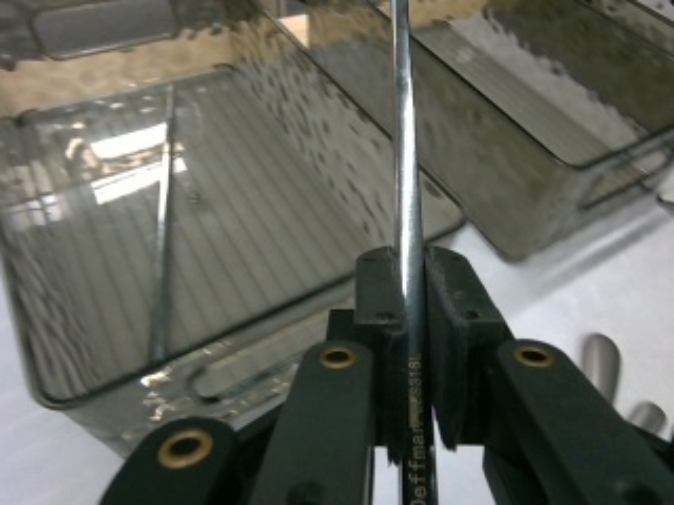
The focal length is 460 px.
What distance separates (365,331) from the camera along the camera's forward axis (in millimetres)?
78

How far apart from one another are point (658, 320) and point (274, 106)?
26.9 cm

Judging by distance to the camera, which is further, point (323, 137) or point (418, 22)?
point (418, 22)

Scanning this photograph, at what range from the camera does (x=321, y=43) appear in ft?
1.168

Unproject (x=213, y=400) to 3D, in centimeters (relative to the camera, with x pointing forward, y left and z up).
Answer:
(16.8, 4.4, -5.4)

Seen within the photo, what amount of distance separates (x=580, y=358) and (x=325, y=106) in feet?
0.615

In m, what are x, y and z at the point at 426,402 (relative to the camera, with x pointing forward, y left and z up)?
(0.085, -0.017, -0.028)

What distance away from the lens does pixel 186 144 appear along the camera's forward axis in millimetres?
303

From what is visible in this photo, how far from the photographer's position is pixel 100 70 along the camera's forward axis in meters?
0.319

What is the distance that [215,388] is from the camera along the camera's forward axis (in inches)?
6.40

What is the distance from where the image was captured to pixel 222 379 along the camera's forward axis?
0.161 meters

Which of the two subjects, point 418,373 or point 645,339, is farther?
point 645,339

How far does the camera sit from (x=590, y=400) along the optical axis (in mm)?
58

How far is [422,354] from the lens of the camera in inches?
3.58

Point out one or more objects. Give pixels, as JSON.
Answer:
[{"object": "chopstick", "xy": [403, 127]}]

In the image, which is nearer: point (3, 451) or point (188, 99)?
point (3, 451)

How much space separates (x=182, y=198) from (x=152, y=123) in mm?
76

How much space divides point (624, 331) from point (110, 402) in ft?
0.790
